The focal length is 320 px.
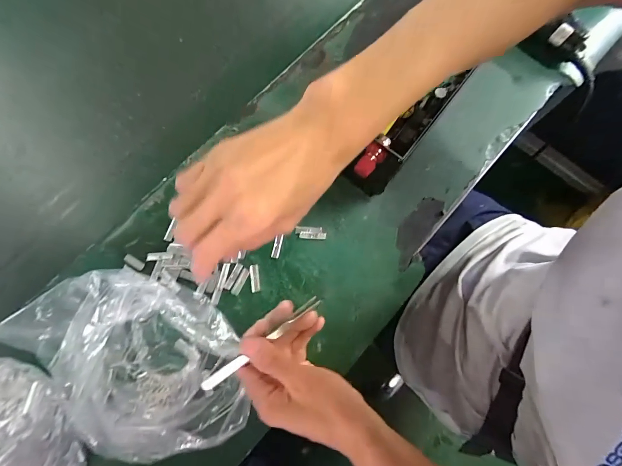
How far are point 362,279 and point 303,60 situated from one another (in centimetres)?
29.9

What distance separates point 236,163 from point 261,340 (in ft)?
0.492

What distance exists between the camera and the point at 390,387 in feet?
3.033

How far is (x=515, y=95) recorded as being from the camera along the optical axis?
413mm

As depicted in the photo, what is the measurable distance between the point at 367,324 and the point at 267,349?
0.128 m

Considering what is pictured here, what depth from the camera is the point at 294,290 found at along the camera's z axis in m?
0.357

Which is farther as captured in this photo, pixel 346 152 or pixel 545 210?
pixel 545 210

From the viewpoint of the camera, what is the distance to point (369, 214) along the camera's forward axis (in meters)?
0.380

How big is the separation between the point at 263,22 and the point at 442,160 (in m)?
0.933

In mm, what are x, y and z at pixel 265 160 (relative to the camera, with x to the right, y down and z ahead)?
(-29, -47, 207)

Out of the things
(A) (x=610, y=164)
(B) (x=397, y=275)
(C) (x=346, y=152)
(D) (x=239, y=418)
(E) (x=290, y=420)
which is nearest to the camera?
(C) (x=346, y=152)

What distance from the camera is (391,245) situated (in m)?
0.373

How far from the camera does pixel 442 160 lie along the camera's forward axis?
1.268 feet

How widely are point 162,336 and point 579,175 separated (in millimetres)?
1256

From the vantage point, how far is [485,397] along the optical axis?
1.203 feet

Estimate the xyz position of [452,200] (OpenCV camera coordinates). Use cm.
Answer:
(16.9, -3.9, 37.9)

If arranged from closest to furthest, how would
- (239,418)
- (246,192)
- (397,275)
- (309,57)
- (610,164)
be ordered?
1. (246,192)
2. (239,418)
3. (397,275)
4. (309,57)
5. (610,164)

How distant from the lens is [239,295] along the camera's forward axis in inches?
13.99

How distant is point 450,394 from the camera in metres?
0.409

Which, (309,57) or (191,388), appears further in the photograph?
(309,57)

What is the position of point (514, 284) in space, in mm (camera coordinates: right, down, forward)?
(247, 63, 385)

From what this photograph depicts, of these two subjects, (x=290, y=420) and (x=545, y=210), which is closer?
(x=290, y=420)

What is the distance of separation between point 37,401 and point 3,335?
8.3 cm
